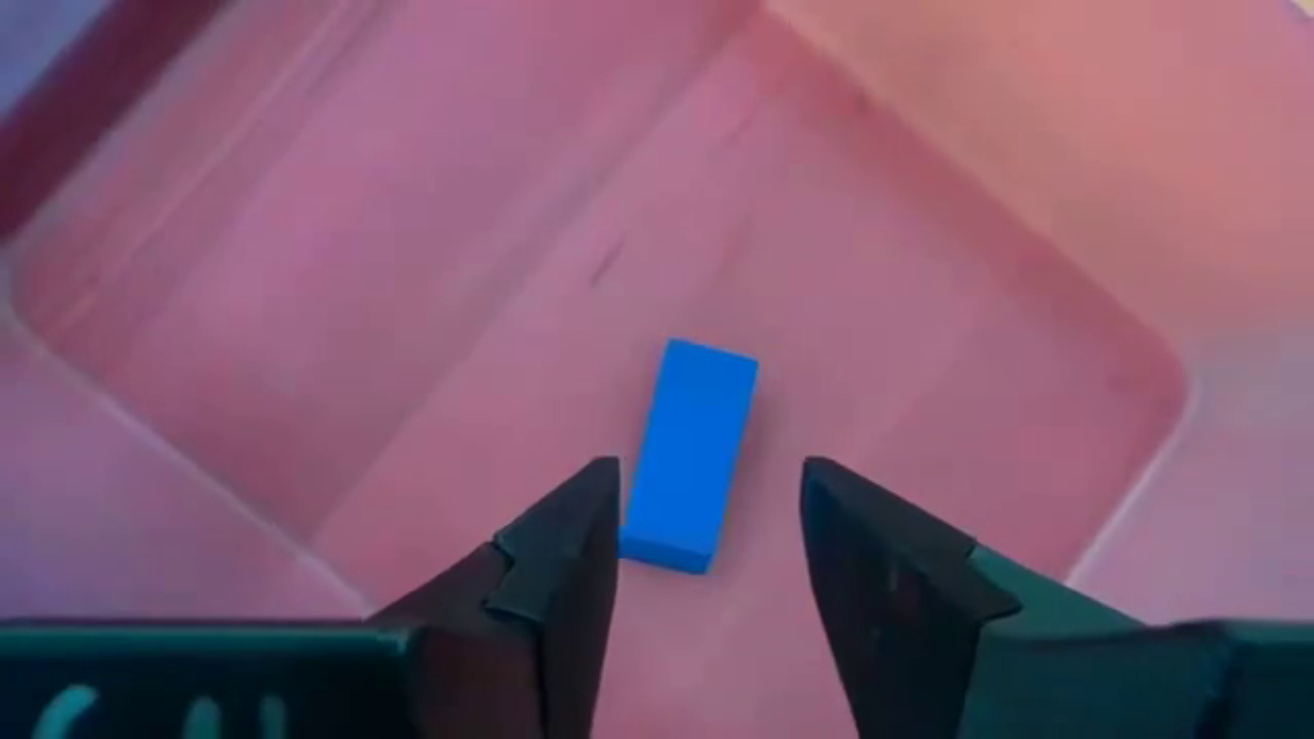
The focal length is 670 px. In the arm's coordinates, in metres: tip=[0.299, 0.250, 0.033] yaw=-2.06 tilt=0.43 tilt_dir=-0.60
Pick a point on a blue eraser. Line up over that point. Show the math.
Blue eraser: pixel (709, 376)
Where the gripper would land: (701, 475)
Error right in the picture ≈ 0.001 m
Error up in the picture ≈ 0.021 m
Picture right, in the arm's axes = (cos(yaw), sin(yaw)) = (cos(-2.06), sin(-2.06)) = (-0.470, -0.883)
Picture up, in the arm's axes = (-sin(yaw), cos(yaw)) = (0.883, -0.470)
Move = error right × picture right + error up × picture up = 0.001 × (-0.470, -0.883) + 0.021 × (0.883, -0.470) = (0.018, -0.011) m
Target = tip + move = (0.299, 0.250) + (0.018, -0.011) = (0.317, 0.239) m
Distance to move = √(0.018² + (-0.011)²) = 0.021 m
Lined up before the move (within 0.02 m)? 0.021 ≥ 0.02, so no
